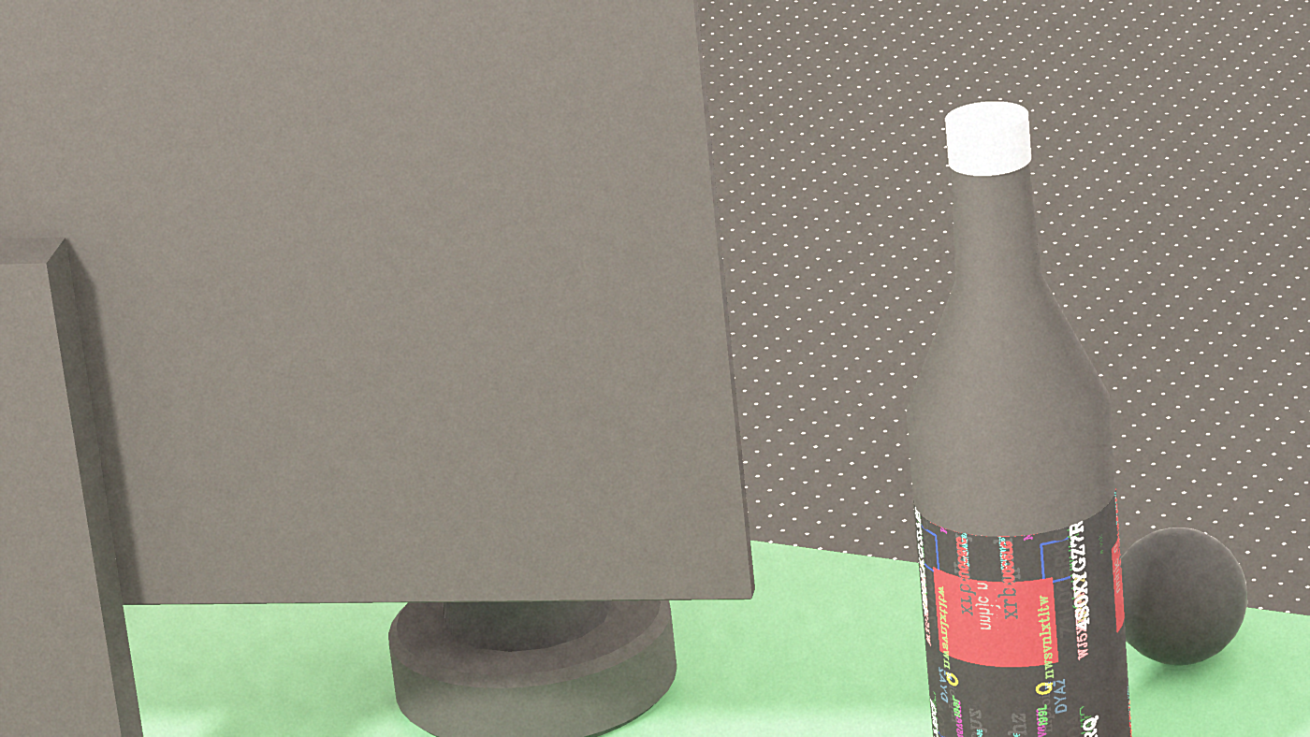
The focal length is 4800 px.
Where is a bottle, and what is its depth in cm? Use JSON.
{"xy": [1013, 475], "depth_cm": 175.6}
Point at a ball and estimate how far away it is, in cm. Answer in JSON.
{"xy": [1181, 596], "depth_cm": 195.2}
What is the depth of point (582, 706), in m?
1.965
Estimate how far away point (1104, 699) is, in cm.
180.5
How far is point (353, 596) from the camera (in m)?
1.824
